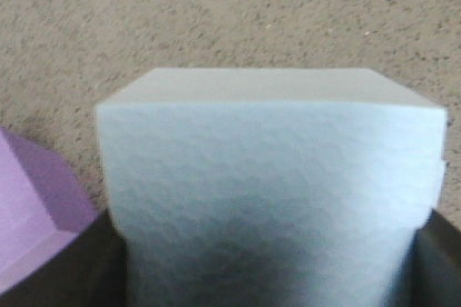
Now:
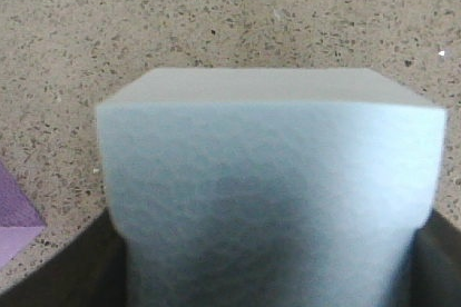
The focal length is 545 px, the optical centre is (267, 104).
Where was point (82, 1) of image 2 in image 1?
[164, 46]
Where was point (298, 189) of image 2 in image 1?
moved
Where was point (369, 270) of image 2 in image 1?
moved
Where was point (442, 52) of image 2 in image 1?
out of view
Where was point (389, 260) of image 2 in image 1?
moved
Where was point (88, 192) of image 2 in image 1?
hidden
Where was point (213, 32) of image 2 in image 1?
hidden
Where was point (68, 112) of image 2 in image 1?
hidden
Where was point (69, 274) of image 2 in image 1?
on the gripper
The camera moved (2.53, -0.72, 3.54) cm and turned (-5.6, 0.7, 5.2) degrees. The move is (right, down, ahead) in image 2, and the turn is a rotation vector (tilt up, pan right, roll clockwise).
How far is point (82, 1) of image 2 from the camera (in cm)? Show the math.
In image 1: (164, 46)
Lens distortion: small
With the camera's turn undone = (164, 46) rotated by (5.6, -0.7, -5.2) degrees = (148, 1)
Disparity in x = 148 - 82 = 66 px
Pixels from centre = 148 - 267 = -119 px
Depth = (focal length * move right - pixels from centre * move ahead) / disparity = (545 * 2.53 - (-119) * 3.54) / 66 = (1378.85 - (-421.26)) / 66 = 1800.11 / 66 = 27.3 cm
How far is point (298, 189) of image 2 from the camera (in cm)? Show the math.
In image 1: it moved, so can't triangulate
Depth: about 9.2 cm
